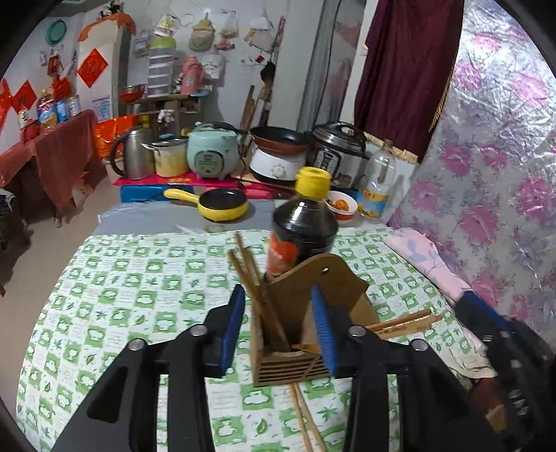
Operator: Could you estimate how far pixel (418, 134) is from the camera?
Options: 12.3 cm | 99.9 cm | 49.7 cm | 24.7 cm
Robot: 49.7 cm
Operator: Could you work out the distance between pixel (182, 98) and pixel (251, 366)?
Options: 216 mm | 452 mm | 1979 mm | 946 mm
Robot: 1979 mm
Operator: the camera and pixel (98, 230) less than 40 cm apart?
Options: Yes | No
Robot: No
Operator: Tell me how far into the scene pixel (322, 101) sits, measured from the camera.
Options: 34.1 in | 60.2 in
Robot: 60.2 in
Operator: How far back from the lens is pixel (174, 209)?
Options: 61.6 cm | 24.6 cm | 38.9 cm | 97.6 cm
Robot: 61.6 cm
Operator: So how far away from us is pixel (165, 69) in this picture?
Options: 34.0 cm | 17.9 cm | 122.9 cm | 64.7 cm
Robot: 122.9 cm
